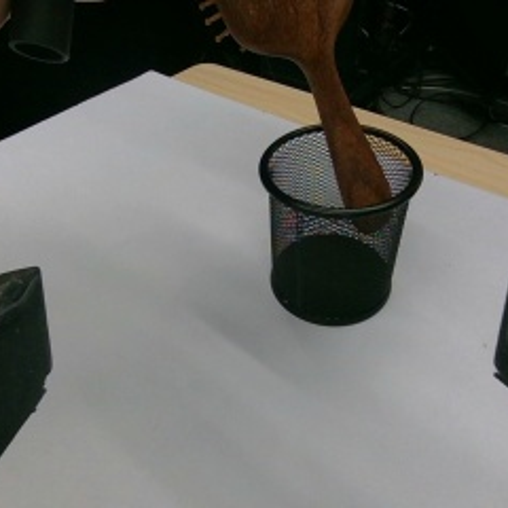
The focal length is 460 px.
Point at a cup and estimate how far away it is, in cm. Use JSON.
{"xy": [331, 259], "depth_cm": 25.9}
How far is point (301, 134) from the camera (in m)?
0.286
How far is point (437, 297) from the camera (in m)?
0.305
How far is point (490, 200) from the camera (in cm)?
37.2
